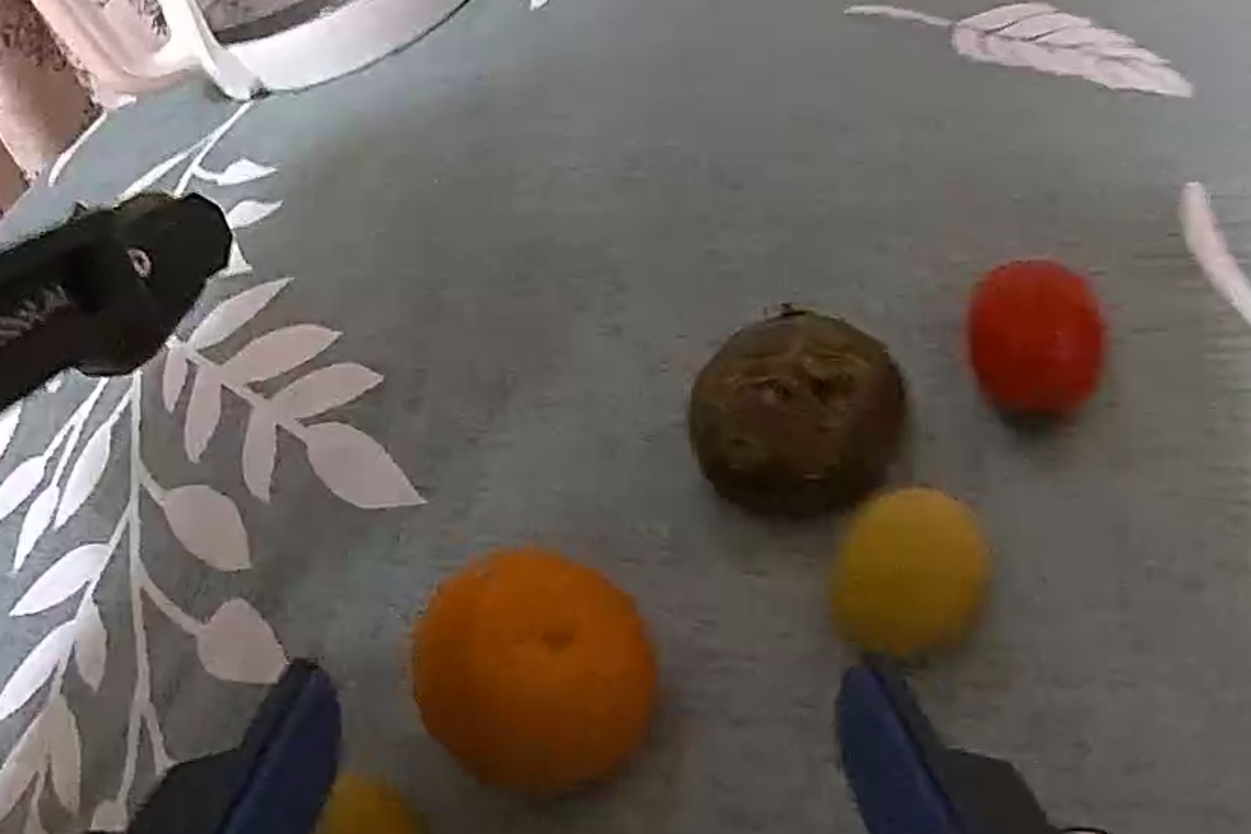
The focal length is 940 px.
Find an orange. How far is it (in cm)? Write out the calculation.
Pixel: (534, 663)
Edges: (533, 549), (533, 793)
Span in pixels = 793 - 549 = 244 px
True span: about 3.9 cm
Depth = focal length * true span / span in pixels = 940 * 3.9 / 244 = 15.0 cm
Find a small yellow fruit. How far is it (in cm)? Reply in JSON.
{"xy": [913, 561], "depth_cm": 13.7}
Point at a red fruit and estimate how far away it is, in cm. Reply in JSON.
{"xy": [1031, 314], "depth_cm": 15.3}
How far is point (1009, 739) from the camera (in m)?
0.132
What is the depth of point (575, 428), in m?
0.200
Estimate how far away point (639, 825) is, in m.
0.143
